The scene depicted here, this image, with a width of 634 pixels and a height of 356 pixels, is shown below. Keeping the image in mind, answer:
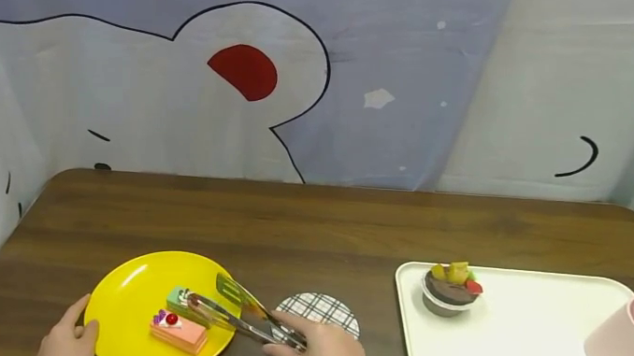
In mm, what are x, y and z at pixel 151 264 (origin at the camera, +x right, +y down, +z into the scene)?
(-220, 127, 581)

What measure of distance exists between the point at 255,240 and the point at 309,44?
0.33m

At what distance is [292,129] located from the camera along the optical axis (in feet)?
2.47

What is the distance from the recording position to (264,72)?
672 mm

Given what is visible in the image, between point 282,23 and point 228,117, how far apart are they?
191mm

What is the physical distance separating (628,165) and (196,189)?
2.335 ft

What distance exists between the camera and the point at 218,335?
54.9 cm

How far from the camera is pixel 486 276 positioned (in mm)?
694

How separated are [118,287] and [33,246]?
215 mm

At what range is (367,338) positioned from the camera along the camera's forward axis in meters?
0.59

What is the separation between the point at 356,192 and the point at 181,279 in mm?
381

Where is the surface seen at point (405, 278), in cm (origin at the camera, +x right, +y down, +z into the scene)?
(11.8, 15.3, 65.9)

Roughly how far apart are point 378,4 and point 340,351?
467mm

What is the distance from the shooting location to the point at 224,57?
66.1cm

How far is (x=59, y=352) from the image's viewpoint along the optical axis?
0.45 meters

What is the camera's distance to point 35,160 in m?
0.72

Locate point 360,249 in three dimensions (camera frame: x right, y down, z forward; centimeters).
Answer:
(6.4, 12.1, 72.2)

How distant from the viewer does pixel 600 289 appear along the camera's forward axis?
708 millimetres
